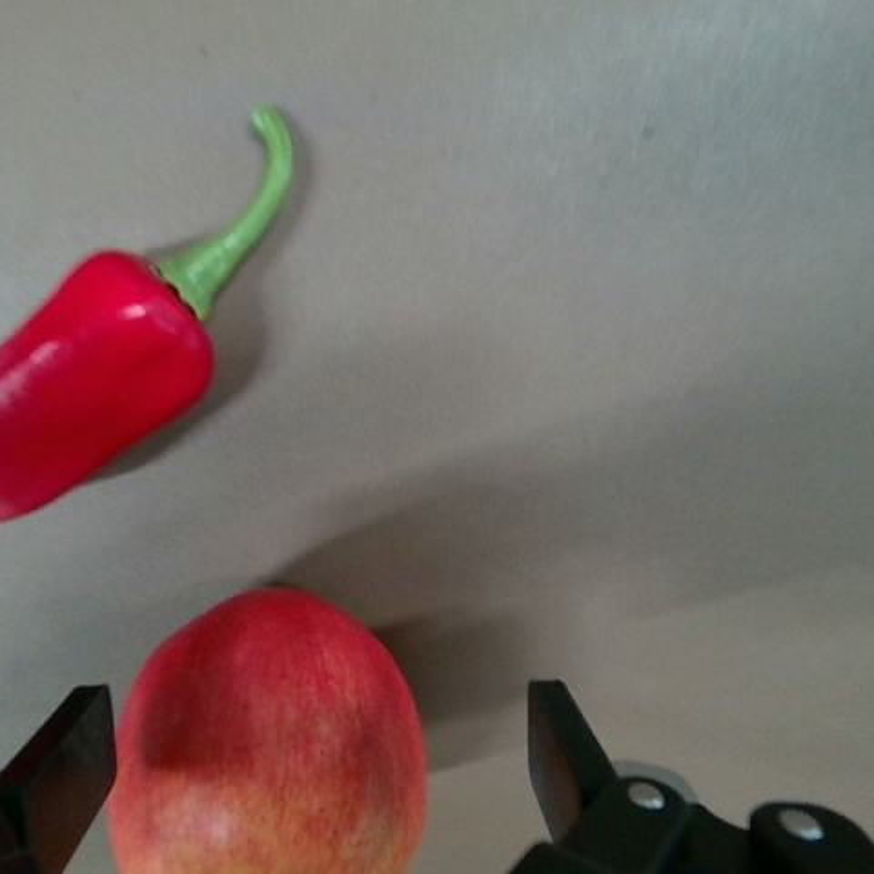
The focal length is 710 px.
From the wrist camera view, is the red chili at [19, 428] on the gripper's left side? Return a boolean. True
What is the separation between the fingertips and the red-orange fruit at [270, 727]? 2cm from the fingertips.
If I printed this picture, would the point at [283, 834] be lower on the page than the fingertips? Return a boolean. True.
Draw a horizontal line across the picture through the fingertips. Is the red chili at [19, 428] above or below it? The red chili at [19, 428] appears above the fingertips in the picture.
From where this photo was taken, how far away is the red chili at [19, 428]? 16cm, roughly.
